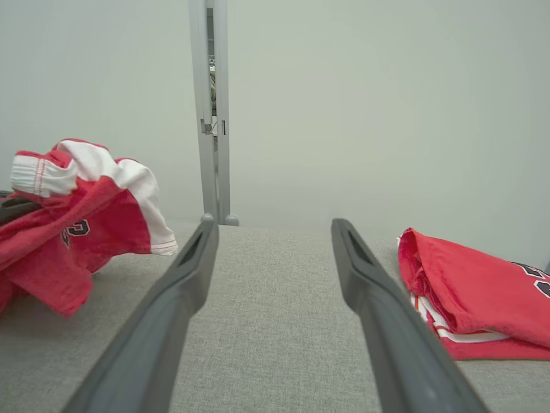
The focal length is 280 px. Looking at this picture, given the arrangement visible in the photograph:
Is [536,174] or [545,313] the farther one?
[536,174]

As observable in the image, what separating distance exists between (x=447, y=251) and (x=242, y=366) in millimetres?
287

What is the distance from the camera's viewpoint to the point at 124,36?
64.4 cm

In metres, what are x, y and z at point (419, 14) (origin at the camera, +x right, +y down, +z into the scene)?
(0.303, -0.402, 0.590)

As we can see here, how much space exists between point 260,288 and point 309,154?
0.47 meters

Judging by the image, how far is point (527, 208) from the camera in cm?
73.9

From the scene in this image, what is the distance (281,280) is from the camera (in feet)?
1.14

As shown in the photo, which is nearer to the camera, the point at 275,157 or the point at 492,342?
the point at 492,342

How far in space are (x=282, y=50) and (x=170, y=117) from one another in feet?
1.05

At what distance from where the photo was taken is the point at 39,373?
0.730 feet

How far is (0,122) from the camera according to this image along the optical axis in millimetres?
750

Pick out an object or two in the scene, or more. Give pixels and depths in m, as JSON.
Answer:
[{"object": "garment", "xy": [58, 252], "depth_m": 0.222}, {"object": "jersey", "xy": [488, 292], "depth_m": 0.312}]

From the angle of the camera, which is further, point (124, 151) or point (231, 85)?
point (124, 151)

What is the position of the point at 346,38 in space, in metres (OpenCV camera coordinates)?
(0.157, -0.368, 0.618)

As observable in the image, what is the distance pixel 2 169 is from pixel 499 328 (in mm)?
1200

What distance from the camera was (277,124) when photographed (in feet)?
2.31

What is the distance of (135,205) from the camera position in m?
0.24

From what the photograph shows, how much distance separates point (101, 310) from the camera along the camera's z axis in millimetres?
286
